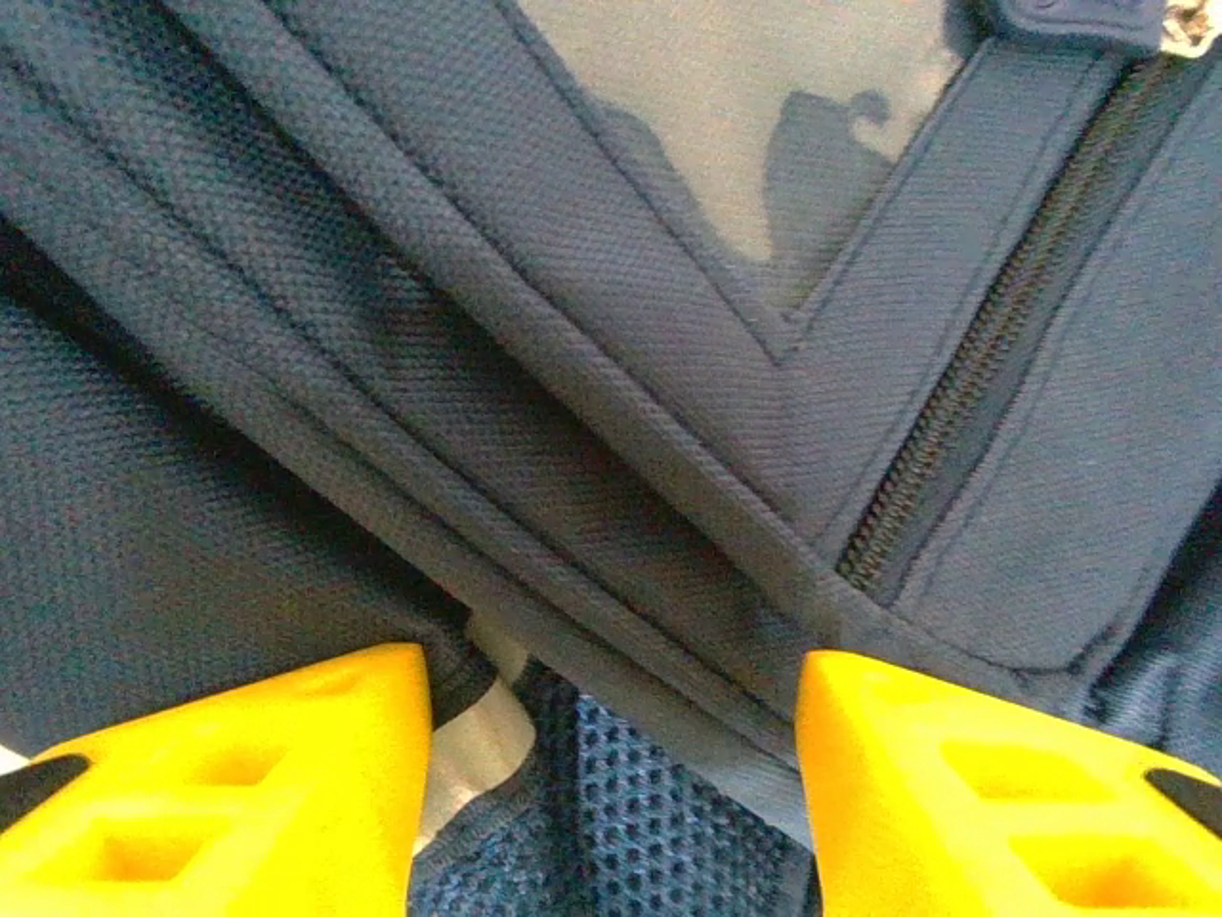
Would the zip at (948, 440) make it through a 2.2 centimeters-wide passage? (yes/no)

Yes.

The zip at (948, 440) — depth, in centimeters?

It's about 10.6 centimeters away.

